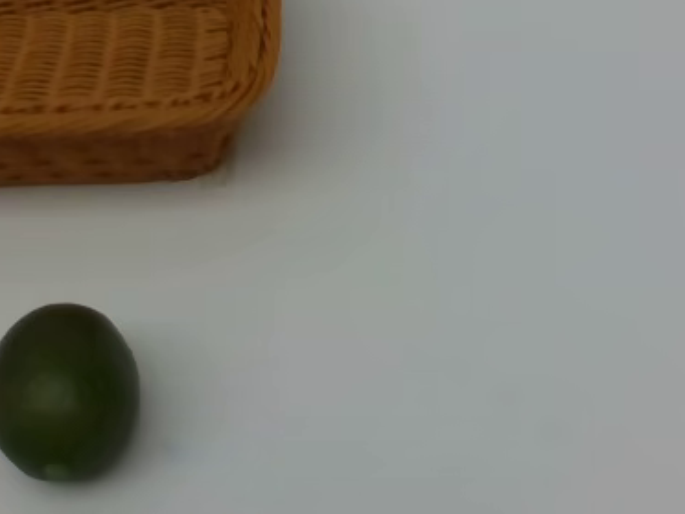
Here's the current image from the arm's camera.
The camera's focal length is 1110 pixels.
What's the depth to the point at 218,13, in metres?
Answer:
About 0.642 metres.
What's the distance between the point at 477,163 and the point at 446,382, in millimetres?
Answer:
Close to 134 millimetres.
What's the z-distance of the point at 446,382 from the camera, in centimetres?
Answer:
Its depth is about 45.6 centimetres.
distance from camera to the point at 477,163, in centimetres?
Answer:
I'd say 54.5 centimetres.
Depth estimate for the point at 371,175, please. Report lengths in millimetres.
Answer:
I'd estimate 544 millimetres.
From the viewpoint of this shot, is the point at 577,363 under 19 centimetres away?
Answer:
no
